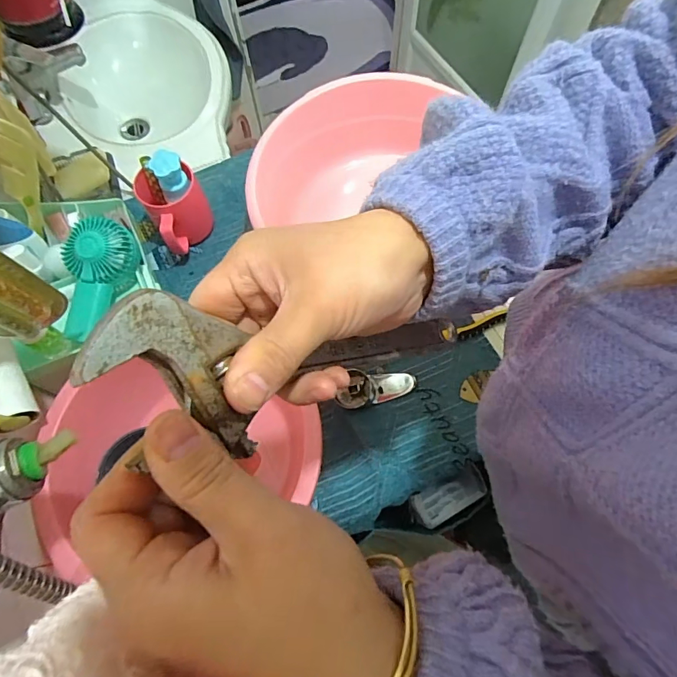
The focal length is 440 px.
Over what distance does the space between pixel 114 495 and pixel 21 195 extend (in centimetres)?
56.6

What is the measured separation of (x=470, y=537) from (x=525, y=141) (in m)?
0.517

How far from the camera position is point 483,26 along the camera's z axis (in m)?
1.286

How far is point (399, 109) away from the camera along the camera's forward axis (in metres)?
0.627

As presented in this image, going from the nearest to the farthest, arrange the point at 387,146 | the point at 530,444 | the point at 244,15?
1. the point at 530,444
2. the point at 387,146
3. the point at 244,15

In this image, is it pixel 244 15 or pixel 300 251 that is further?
pixel 244 15

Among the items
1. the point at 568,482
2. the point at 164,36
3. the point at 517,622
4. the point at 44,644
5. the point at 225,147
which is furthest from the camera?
the point at 164,36

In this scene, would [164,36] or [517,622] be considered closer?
[517,622]

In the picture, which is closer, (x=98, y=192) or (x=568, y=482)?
(x=568, y=482)

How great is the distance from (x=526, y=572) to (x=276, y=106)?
1.992m

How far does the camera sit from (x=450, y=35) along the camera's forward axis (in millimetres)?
1389

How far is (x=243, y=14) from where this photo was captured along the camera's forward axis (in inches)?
75.82

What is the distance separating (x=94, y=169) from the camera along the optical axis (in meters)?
0.704

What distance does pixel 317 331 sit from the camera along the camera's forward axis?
0.176 metres

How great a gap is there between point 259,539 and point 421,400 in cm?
45.2

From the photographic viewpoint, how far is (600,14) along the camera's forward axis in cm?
102.7

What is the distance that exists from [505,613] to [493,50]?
1588 mm

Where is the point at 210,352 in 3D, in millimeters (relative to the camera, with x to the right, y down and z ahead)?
(-50, 5, 171)

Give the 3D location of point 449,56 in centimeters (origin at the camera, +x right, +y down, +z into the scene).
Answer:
(36.6, -93.3, 144.3)

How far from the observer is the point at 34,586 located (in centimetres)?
25.4

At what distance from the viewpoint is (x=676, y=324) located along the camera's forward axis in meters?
0.184

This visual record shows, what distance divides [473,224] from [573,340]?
9.1cm

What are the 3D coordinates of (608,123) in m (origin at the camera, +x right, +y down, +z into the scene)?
(0.137, -0.109, 0.221)
